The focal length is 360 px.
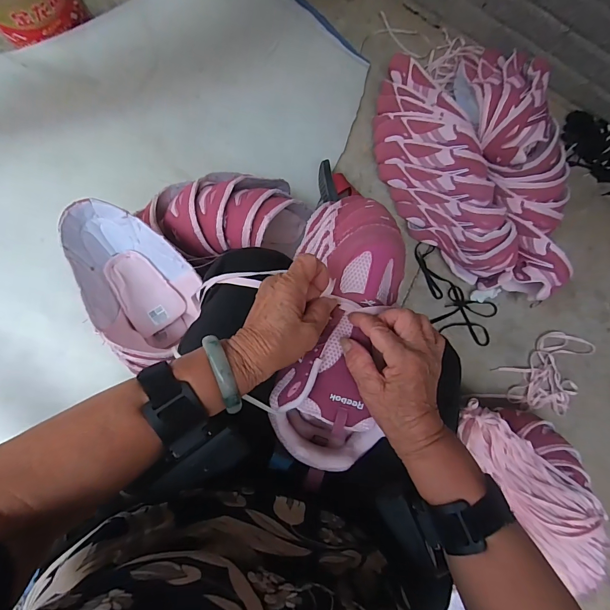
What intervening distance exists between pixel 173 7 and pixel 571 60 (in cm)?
83.1

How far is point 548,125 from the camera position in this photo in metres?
0.71

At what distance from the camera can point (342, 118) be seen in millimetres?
815

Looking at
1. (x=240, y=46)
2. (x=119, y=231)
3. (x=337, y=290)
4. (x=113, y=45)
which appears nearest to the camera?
(x=337, y=290)

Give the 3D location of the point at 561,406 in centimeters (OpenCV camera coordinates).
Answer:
(61.0, 24.0, 84.4)

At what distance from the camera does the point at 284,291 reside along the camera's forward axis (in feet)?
0.96

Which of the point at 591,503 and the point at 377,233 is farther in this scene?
the point at 591,503

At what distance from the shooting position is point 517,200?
0.75 metres

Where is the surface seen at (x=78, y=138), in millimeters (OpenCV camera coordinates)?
(-440, -324, 690)

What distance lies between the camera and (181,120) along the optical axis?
2.499 ft

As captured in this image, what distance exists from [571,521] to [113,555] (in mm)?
732

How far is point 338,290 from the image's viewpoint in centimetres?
36.7

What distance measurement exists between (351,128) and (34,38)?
620 millimetres

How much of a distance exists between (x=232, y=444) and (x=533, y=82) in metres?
0.81

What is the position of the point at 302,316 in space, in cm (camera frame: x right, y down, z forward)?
(-0.2, 1.0, 29.9)

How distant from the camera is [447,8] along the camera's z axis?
83.3 cm

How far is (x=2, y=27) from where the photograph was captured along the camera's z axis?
0.59 meters

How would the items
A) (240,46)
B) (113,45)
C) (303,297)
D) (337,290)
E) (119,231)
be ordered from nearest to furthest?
(303,297), (337,290), (119,231), (113,45), (240,46)

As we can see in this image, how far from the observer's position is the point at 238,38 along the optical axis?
71.5 cm

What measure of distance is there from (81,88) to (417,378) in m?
0.76

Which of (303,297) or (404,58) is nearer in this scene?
(303,297)

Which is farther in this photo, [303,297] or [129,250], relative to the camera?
[129,250]

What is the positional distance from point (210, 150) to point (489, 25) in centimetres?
70.4
